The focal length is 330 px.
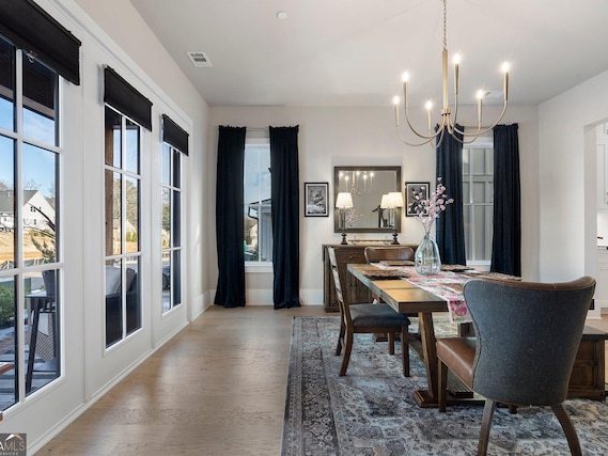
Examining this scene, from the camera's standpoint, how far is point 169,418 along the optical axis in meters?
2.03

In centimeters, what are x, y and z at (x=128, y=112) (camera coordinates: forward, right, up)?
(260, -138, 91)

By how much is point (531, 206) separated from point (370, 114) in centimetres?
281

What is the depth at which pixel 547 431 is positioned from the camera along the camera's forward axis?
6.20 ft

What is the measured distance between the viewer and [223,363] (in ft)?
9.37

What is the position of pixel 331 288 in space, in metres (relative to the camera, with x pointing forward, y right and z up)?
(4.72, 0.39, -0.86)

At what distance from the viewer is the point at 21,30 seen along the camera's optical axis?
5.22ft

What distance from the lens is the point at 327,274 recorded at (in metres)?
4.77

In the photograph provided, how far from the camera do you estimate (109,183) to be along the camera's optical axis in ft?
8.31

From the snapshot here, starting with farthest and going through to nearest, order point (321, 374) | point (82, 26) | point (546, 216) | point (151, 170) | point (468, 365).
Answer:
1. point (546, 216)
2. point (151, 170)
3. point (321, 374)
4. point (82, 26)
5. point (468, 365)

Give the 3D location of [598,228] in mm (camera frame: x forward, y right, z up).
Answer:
(4911, 4312, 0)

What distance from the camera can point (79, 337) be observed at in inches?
81.6

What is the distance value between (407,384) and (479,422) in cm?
55

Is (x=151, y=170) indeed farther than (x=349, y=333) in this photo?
Yes

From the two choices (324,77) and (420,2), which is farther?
(324,77)

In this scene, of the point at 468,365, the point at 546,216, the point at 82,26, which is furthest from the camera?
the point at 546,216

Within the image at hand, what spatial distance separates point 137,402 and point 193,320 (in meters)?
1.99

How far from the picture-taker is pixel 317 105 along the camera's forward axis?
503 cm

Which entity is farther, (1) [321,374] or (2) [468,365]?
(1) [321,374]

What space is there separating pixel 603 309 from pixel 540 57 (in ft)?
11.4

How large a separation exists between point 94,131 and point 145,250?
3.87 feet

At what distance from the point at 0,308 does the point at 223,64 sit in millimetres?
3139

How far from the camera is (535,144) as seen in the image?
510 centimetres
